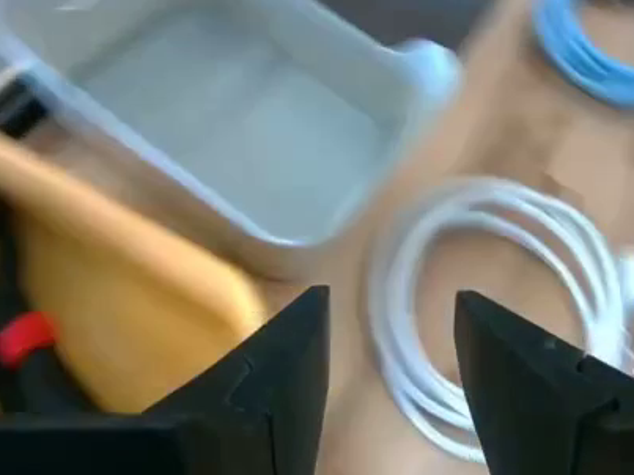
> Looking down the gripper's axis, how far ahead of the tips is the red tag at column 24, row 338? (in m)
0.092 metres
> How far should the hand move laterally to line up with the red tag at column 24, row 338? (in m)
left by 0.151 metres
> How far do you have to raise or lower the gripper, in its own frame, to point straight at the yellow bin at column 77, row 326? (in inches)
down by 3.3 inches
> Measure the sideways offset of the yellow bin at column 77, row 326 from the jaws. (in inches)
left by 5.8 inches
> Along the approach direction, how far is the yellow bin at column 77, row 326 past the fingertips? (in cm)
12.8 centimetres
